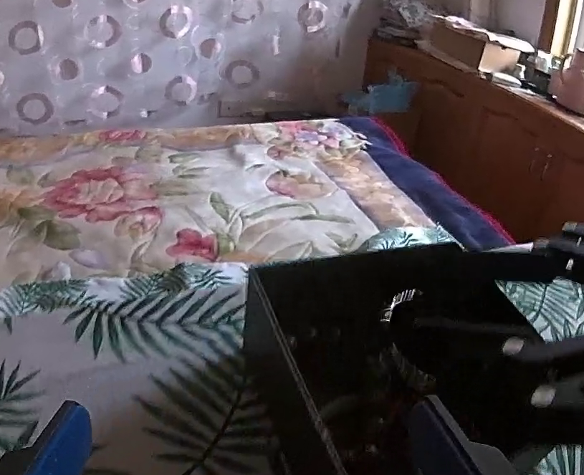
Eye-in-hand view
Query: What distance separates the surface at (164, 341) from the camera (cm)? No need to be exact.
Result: 23 cm
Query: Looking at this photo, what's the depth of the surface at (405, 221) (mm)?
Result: 956 mm
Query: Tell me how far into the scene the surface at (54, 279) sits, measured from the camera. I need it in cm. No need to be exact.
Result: 65 cm
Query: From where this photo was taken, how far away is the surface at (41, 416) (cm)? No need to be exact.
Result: 18 cm
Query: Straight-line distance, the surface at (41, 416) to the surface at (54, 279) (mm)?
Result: 544 mm
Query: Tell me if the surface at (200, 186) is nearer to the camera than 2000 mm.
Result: Yes
